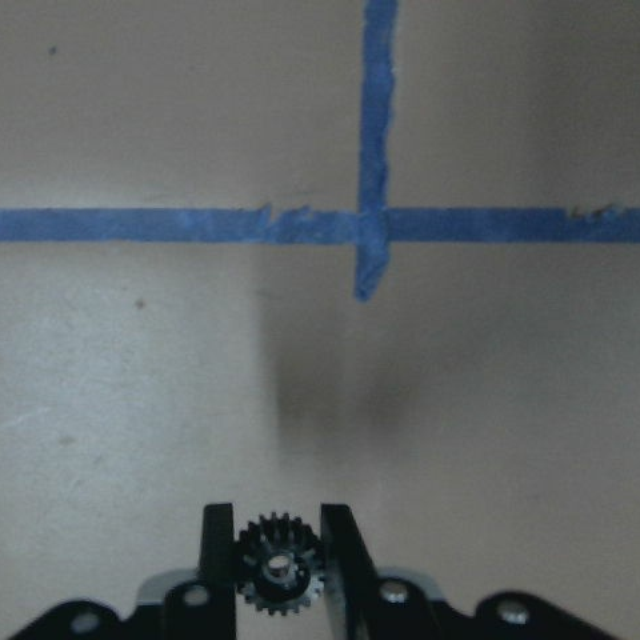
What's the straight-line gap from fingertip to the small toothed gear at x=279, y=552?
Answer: 1.5 cm.
